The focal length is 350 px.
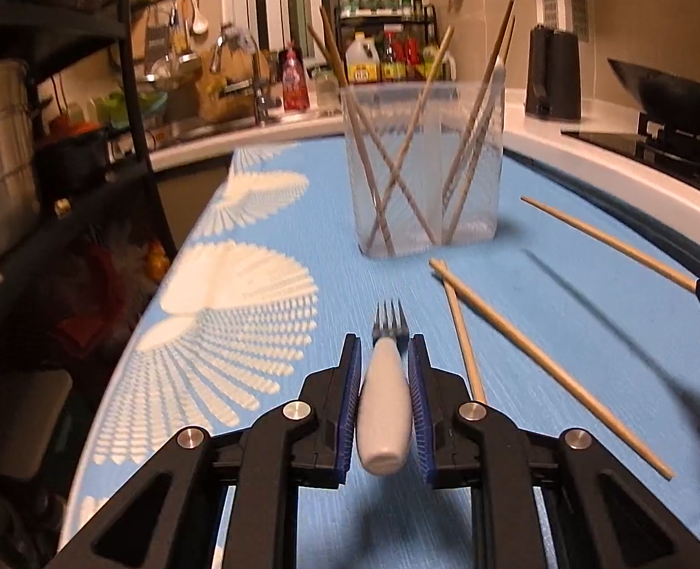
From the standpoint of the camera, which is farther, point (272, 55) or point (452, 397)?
point (272, 55)

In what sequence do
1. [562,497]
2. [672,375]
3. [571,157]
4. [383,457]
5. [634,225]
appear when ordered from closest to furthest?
[562,497], [383,457], [672,375], [634,225], [571,157]

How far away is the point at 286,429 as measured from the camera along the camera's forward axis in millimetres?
79

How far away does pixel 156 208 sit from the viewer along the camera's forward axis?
0.839 metres

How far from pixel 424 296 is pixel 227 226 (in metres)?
0.273

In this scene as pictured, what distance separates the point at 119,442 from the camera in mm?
163

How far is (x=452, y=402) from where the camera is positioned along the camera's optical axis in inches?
3.52

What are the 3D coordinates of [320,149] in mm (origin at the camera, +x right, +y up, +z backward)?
(-63, 270, -664)

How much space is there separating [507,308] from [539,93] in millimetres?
703

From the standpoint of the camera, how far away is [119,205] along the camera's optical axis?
81.2cm

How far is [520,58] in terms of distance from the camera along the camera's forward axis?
2.868 feet

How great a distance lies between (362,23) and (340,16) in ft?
0.315

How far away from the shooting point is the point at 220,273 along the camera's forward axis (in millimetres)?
321

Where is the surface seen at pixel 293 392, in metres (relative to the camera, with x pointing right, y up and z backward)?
(-0.035, -0.065, -0.202)

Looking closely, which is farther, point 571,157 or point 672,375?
point 571,157

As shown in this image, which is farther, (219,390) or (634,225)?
(634,225)

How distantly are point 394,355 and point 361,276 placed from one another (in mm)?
173

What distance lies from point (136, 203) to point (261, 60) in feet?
2.357

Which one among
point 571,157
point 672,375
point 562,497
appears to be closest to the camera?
point 562,497

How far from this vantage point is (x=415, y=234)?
0.321 meters

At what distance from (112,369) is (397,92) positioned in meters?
0.751

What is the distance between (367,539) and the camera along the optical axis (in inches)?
4.82

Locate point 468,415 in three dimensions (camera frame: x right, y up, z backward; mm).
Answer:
(29, -33, -79)
